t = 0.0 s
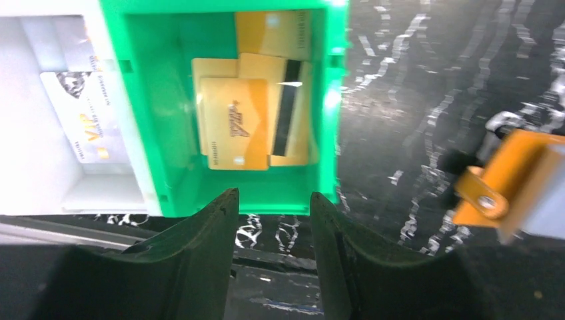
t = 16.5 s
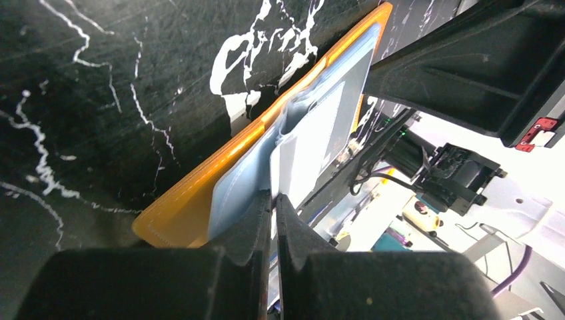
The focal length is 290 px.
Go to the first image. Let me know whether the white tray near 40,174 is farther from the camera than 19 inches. No.
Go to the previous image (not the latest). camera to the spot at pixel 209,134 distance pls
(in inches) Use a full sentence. Looking through the camera, the spot at pixel 209,134 is about 9.9 inches away.
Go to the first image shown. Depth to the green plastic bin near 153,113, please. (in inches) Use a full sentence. Looking through the camera, the green plastic bin near 153,113 is about 6.8 inches away.
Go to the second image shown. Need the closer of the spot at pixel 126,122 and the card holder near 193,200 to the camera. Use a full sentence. Checking the spot at pixel 126,122 against the card holder near 193,200, the one with less depth is the spot at pixel 126,122.
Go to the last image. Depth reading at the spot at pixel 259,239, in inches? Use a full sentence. The camera is separated from the spot at pixel 259,239 by 3.3 inches.
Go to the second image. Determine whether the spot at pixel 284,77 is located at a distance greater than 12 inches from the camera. No.
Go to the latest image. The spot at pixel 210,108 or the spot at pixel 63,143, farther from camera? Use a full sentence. Looking at the spot at pixel 210,108 and the spot at pixel 63,143, the one further back is the spot at pixel 210,108.
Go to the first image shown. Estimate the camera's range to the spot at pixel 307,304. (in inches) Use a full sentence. In camera coordinates, the spot at pixel 307,304 has a depth of 15.3 inches.
